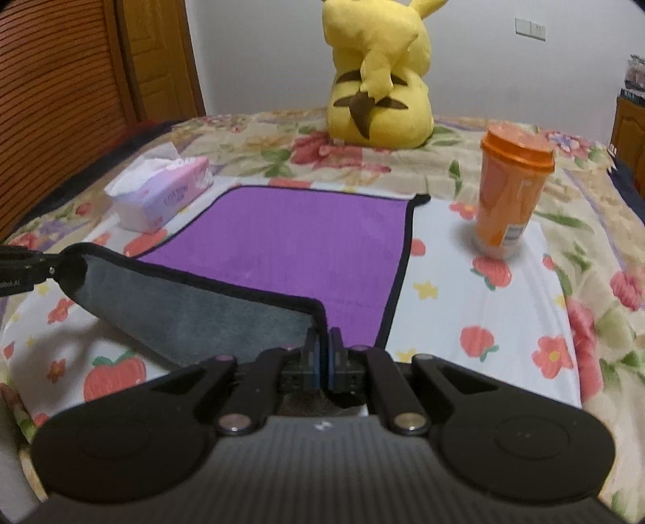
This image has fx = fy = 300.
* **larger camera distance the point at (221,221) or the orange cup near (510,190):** The point at (221,221).
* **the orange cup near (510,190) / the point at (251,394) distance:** 28.1 cm.
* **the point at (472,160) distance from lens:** 53.4 cm.
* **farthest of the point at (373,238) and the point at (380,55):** The point at (380,55).
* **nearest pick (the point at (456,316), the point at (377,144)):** The point at (456,316).
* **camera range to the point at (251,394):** 6.7 cm.
